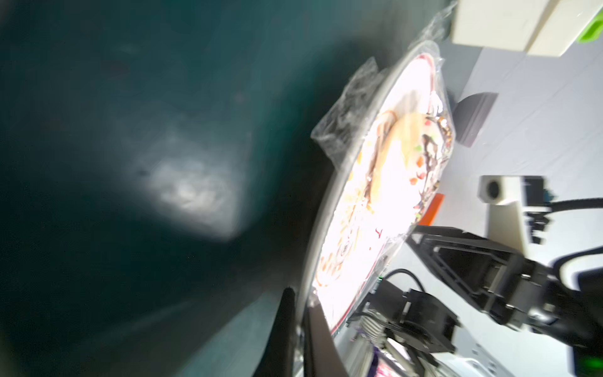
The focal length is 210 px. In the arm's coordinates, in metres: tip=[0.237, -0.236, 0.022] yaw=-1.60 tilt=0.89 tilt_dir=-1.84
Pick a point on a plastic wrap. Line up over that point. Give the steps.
Plastic wrap: at (386, 140)
Going straight down, the gripper lands at: (275, 281)
Gap right in the picture ~ 0.075 m
Gap up in the picture ~ 0.046 m
Picture right, in the arm's axes = (cos(yaw), sin(yaw)) = (cos(-1.60), sin(-1.60)) = (-0.029, -1.000)
Picture up, in the arm's axes = (-sin(yaw), cos(yaw)) = (1.000, -0.029)
Move = gap right * picture right + gap up * picture up = 0.075 * (-0.029, -1.000) + 0.046 * (1.000, -0.029) = (0.044, -0.076) m
New position = tip + move = (0.237, -0.236) + (0.044, -0.076) = (0.281, -0.312) m
Length of the move = sqrt(0.044**2 + (-0.076)**2) = 0.088 m
Already lined up (within 0.02 m)? 0.088 >= 0.02, so no
